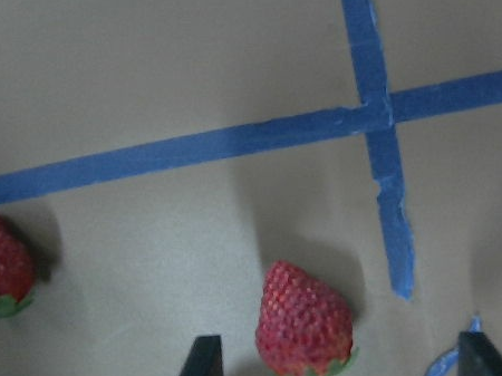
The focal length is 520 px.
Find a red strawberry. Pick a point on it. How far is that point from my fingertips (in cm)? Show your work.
Where the fingertips would meet: pixel (339, 356), depth ≈ 16.0 cm
Red strawberry: pixel (303, 333), depth ≈ 15.4 cm
Ahead = object depth - fingertip depth = 15.4 - 16.0 = -0.6 cm
Right of the fingertips ≈ -1.1 cm
Down from the fingertips ≈ -0.9 cm
Total distance = √(ahead² + right² + down²) = √((-0.6)² + (-1.1)² + (-0.9)²) = 1.5 cm
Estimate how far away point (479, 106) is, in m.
0.160
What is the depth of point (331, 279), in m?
0.176
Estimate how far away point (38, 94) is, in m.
0.172
